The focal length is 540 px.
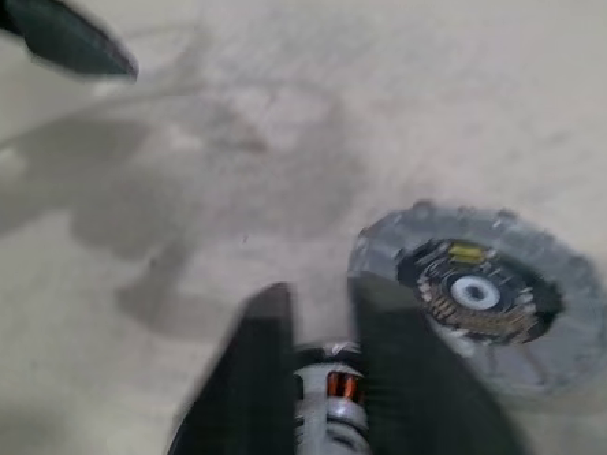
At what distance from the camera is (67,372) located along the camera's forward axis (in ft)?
0.706

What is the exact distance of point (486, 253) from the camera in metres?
0.192

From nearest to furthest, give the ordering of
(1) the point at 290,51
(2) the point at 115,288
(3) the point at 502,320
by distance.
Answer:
1. (3) the point at 502,320
2. (2) the point at 115,288
3. (1) the point at 290,51

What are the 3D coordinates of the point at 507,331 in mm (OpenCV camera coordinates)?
(65, 33, 173)

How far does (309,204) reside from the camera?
0.839 feet

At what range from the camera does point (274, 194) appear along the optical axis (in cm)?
26.3

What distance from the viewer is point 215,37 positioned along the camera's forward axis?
1.192 feet

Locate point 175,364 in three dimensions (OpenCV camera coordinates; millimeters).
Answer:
(-51, 55, 211)

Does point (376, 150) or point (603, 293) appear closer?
point (603, 293)

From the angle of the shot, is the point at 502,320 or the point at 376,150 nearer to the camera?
the point at 502,320

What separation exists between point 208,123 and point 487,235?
17.2 centimetres

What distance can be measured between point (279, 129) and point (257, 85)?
44 millimetres

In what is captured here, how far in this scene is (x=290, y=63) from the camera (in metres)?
0.333

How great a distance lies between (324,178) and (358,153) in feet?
0.075

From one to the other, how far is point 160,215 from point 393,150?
119mm

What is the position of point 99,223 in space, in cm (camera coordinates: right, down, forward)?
(-10.1, -0.2, 26.2)

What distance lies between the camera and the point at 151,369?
0.211 metres

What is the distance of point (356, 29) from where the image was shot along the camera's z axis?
348mm

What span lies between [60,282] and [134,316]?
4.5cm

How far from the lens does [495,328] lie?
0.172 m

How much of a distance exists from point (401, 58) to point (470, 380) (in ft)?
0.918

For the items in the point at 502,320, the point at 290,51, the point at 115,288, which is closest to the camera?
the point at 502,320

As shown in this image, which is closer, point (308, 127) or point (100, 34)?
point (100, 34)
